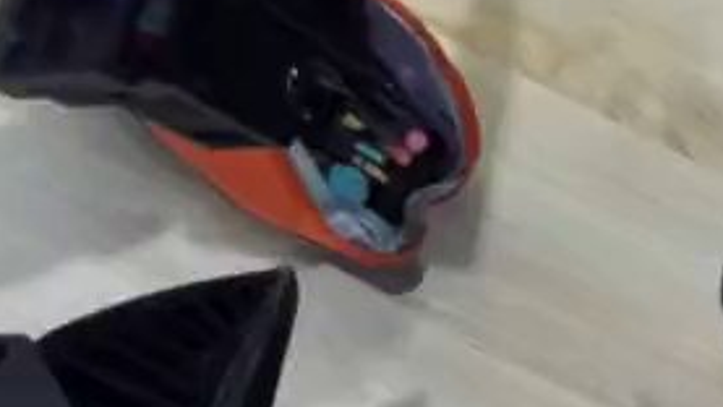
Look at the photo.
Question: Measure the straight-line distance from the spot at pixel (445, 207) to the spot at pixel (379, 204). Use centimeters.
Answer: 6.1

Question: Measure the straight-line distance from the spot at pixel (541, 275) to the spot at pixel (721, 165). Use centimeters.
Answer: 11.4

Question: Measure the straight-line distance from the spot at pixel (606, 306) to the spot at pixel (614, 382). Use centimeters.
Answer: 3.7

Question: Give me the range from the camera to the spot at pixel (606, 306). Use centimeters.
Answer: 46.4

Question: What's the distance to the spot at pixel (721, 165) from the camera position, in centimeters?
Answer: 48.1

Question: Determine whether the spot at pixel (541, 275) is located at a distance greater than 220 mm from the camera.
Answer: yes

